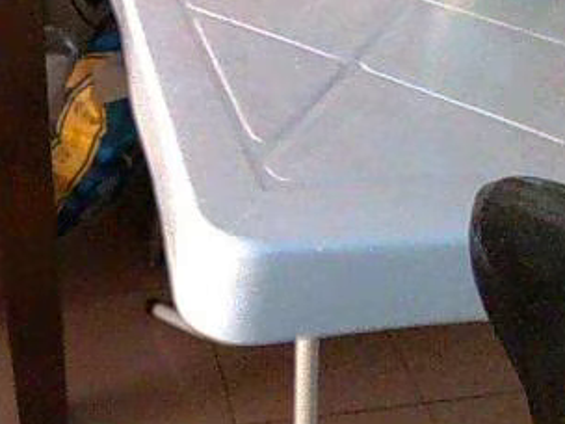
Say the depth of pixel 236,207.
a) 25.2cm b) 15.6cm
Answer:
a)
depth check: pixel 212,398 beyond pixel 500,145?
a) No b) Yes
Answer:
b)
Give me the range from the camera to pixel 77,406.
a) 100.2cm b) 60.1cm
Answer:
a)
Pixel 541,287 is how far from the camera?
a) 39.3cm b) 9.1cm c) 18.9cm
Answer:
b)
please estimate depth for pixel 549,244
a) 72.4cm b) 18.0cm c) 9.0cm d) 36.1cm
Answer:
c)
